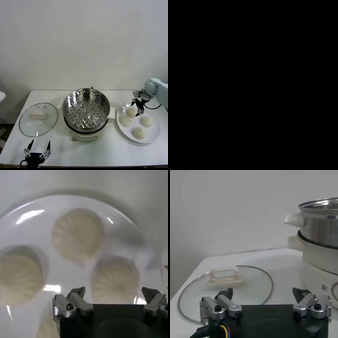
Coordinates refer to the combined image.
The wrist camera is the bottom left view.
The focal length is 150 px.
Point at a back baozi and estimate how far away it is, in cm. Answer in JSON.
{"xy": [114, 281], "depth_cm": 26.5}
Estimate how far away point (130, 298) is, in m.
0.268
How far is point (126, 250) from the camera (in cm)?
26.3
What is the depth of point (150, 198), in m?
0.276
